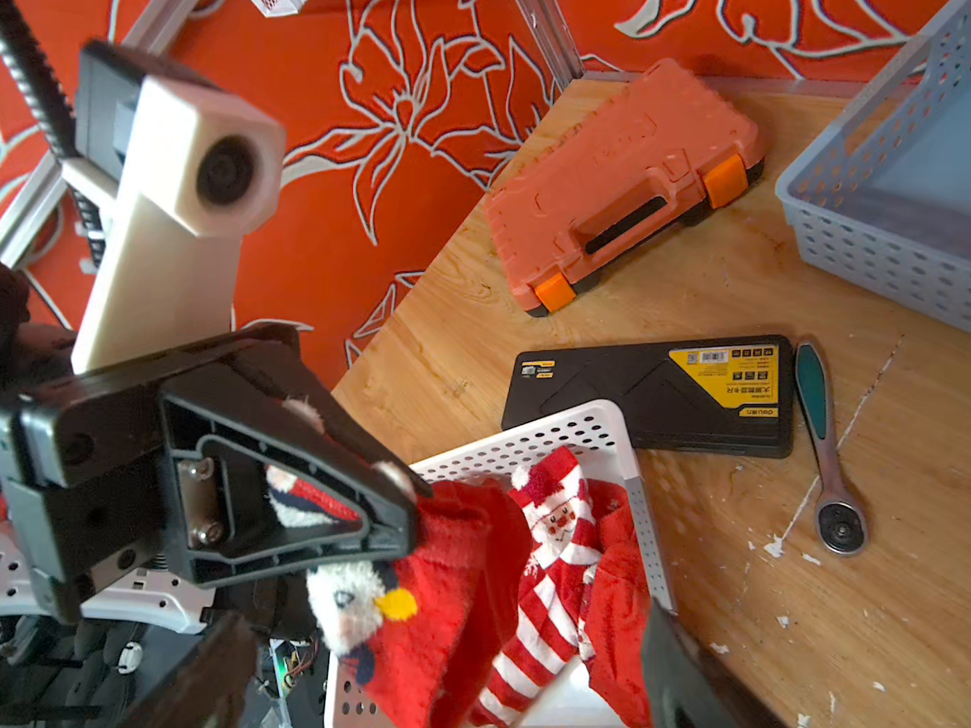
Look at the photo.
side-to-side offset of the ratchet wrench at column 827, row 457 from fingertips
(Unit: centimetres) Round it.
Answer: 27cm to the right.
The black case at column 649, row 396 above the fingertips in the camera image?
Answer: Yes.
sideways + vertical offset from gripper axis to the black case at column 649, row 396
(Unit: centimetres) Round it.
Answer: 17cm to the right, then 11cm down.
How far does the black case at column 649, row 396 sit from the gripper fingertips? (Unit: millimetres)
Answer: Roughly 363mm.
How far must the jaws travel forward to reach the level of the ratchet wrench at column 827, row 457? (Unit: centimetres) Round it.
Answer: Roughly 21cm.
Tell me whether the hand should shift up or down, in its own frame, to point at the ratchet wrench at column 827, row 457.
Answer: Down.
